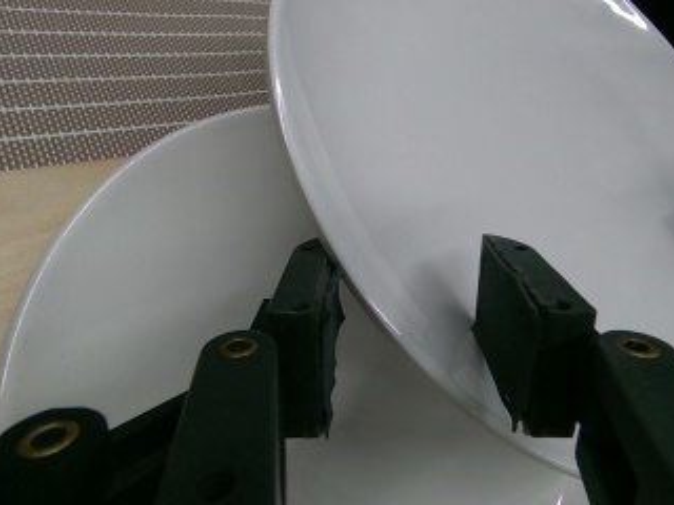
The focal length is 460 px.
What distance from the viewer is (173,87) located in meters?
0.189

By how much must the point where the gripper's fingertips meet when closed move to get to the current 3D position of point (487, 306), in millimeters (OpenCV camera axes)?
(11, 4, -21)

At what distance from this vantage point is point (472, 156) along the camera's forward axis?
0.131 meters

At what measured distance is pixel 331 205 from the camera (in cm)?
9.4

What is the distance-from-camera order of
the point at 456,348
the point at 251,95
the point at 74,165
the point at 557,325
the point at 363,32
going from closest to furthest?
the point at 557,325
the point at 456,348
the point at 363,32
the point at 74,165
the point at 251,95

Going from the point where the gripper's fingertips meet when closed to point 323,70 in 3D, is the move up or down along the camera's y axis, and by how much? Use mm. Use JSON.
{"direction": "up", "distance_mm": 48}

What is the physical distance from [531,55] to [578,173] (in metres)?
0.048

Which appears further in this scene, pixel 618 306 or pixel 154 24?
pixel 154 24

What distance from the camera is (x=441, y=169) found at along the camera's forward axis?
121mm

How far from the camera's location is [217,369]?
6.6 centimetres

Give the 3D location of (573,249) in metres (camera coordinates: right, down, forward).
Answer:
(0.073, -0.001, 0.135)

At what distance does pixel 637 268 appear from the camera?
0.144m

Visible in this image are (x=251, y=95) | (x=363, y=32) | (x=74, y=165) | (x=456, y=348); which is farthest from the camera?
(x=251, y=95)

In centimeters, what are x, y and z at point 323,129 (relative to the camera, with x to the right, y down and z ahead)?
(-0.3, -2.7, 10.0)

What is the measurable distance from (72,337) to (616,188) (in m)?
0.176

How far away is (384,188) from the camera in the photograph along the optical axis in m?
0.105

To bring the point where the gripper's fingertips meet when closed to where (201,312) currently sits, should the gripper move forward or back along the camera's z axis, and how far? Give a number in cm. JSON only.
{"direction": "forward", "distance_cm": 2.1}

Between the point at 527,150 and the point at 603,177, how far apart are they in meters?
0.036

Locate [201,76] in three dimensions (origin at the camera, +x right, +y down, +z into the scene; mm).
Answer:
(-57, -75, 198)

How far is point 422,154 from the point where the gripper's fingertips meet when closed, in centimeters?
3.3

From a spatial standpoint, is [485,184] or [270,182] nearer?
[485,184]

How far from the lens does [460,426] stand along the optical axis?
0.128 meters

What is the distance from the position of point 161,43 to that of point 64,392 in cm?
15.3

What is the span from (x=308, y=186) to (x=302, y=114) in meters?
0.017

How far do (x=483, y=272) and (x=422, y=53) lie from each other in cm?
7.8

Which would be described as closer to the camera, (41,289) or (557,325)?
(557,325)

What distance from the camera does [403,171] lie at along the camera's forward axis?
11.2 centimetres
